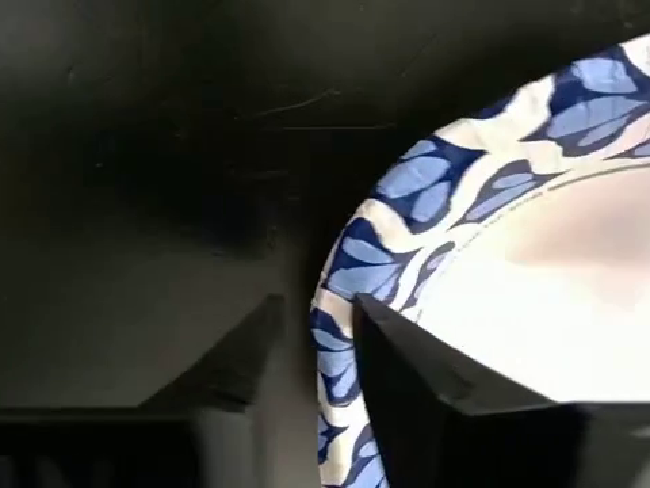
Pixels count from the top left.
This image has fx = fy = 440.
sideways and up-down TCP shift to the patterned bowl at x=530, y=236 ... 0.058 meters to the right, then 0.015 meters up.
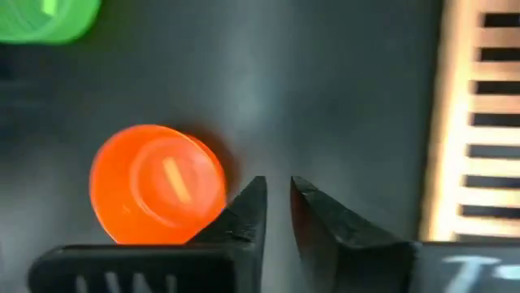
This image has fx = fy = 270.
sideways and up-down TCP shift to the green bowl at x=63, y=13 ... 0.176 meters to the left, then 0.084 meters up.
